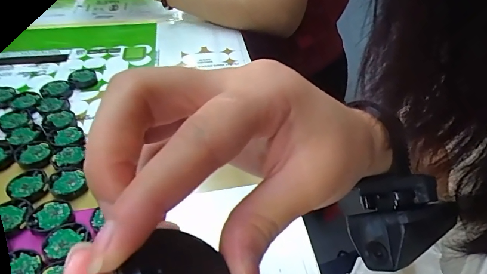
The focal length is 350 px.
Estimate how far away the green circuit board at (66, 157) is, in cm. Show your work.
Opposite edges: (51, 157), (84, 154)
Real size: about 3.0 cm
Apparent size = sqrt((84 - 51)^2 + (157 - 154)^2) = 33 px
Distance = focal length * real size / apparent size = 350 * 3.0 / 33 = 31.8 cm
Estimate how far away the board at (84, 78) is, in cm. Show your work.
Opposite edges: (67, 79), (97, 79)
Real size: about 3.6 cm
Apparent size = 97 - 67 = 30 px
Distance = focal length * real size / apparent size = 350 * 3.6 / 30 = 42.0 cm
